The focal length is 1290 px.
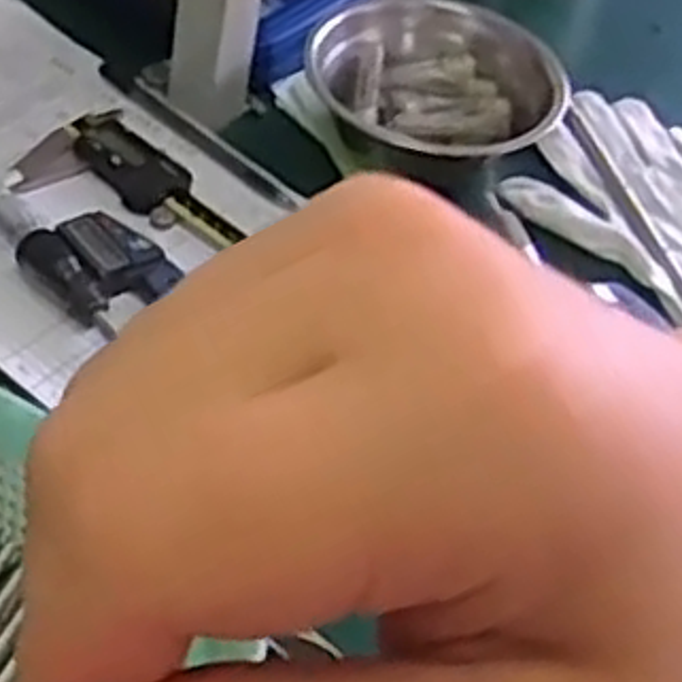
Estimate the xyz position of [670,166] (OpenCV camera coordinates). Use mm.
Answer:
(164, -88, 689)

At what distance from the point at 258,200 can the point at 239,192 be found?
10 millimetres

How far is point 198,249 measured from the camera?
603mm

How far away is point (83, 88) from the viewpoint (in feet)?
2.172

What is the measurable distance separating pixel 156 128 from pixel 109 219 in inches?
3.16

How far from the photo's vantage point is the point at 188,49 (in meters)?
0.625

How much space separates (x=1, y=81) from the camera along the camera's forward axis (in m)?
0.649

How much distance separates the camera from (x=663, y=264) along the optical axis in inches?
25.07

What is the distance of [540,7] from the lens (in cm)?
83.4

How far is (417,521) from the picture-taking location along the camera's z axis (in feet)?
0.410

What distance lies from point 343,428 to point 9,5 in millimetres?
626

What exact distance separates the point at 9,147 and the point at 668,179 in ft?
1.083

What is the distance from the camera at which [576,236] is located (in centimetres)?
64.3

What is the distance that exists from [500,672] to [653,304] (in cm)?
48.9

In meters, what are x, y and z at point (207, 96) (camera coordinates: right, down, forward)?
(-0.067, -0.122, 0.643)

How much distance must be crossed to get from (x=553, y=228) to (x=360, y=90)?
12.1 cm

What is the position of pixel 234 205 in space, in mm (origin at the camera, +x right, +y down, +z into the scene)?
(-51, -65, 616)

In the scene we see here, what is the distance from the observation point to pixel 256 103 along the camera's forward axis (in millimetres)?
678
